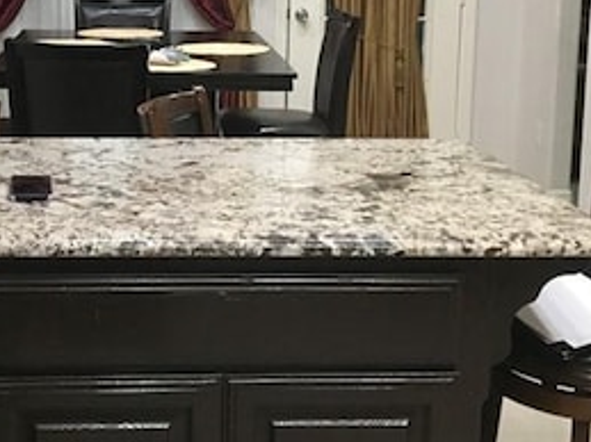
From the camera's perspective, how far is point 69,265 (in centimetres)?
187

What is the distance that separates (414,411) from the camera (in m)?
2.03

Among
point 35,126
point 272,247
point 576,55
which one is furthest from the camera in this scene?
point 576,55

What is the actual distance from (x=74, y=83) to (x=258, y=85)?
29.2 inches

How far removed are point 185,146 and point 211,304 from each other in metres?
0.75

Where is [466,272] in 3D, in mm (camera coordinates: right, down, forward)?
(261, 77, 1978)

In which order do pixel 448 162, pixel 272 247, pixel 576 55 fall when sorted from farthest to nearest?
pixel 576 55 > pixel 448 162 > pixel 272 247

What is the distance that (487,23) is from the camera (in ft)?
21.3

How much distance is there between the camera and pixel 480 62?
6532 mm

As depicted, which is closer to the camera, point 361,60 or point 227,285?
point 227,285

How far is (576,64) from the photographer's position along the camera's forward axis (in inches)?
235

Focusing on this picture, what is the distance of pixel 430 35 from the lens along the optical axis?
650 centimetres

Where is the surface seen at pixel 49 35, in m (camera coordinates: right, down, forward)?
(-1.06, -0.80, 5.25)

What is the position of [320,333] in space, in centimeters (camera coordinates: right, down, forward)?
(4, 17, 196)

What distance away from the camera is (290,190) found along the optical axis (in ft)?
7.34

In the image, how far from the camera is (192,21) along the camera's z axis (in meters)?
6.28

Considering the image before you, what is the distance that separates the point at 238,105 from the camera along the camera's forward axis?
6.10 metres

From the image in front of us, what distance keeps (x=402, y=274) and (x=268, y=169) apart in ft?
1.74

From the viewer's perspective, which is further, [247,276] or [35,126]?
[35,126]

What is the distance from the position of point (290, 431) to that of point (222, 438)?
107 mm

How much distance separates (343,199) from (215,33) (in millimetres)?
3523

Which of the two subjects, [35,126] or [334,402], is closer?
[334,402]

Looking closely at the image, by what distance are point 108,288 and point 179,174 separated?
1.61ft
